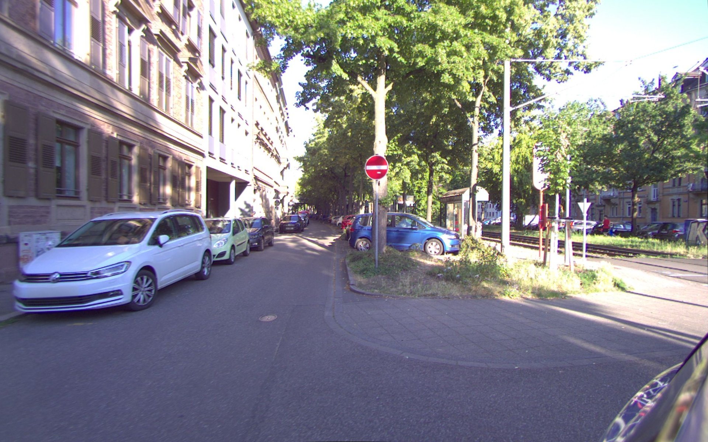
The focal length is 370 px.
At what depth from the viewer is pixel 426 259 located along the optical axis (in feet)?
34.9

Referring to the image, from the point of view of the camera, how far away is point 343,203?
41.7m

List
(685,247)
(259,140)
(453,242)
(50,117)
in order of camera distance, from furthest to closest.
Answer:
(259,140), (685,247), (453,242), (50,117)

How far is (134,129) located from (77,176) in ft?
10.5

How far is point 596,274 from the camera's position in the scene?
333 inches

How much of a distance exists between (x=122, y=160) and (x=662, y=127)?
106 feet

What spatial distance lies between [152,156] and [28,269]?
964cm

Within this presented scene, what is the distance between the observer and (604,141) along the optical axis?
1131 inches

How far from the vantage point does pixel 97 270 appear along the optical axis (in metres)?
5.50

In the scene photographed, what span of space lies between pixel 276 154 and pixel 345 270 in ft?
120

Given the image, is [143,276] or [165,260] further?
[165,260]

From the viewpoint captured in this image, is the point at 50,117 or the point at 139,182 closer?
the point at 50,117

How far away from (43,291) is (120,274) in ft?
3.28

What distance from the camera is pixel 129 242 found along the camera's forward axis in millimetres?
6290

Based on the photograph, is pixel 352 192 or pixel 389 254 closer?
pixel 389 254

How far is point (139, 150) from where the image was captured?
13.3 m

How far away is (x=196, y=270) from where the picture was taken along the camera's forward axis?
328 inches

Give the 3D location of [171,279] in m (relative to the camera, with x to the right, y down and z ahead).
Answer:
(-3.44, 1.16, 7.08)

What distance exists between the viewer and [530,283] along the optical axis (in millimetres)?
7828

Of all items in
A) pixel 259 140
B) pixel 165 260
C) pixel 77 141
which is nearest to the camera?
pixel 165 260

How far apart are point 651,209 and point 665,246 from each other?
4151cm

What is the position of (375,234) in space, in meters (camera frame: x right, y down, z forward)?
(0.81, 0.54, 11.49)

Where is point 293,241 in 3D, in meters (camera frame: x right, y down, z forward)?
(-3.08, 1.34, 20.23)
